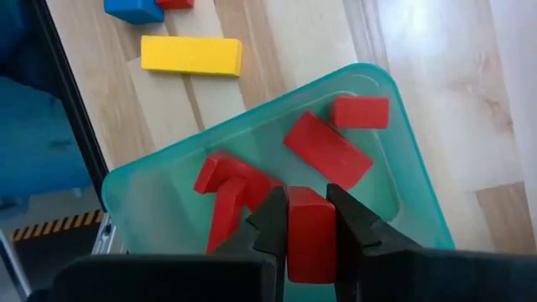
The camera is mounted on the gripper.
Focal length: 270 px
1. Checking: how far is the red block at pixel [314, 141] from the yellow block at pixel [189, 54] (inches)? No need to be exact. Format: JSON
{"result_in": 4}
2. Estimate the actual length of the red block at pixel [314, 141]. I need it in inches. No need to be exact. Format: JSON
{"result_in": 2}
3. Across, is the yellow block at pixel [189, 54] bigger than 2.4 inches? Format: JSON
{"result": false}
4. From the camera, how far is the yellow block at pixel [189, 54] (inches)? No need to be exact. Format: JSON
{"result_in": 8}
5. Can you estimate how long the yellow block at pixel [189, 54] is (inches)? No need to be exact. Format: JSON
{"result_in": 3}
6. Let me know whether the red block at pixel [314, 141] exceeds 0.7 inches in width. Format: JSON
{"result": true}
